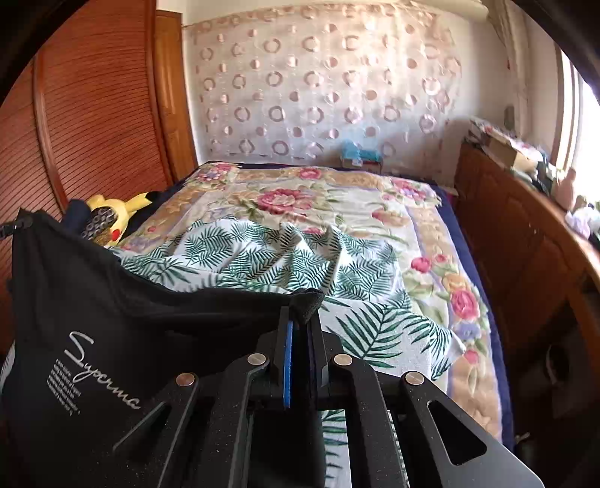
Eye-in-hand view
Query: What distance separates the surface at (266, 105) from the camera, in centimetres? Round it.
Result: 158
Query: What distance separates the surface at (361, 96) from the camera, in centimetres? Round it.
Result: 139
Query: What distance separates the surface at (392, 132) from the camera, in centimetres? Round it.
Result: 150
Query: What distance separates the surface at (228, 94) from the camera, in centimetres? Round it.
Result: 155
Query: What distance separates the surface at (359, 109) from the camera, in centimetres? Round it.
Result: 147
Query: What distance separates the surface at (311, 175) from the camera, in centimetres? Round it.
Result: 117
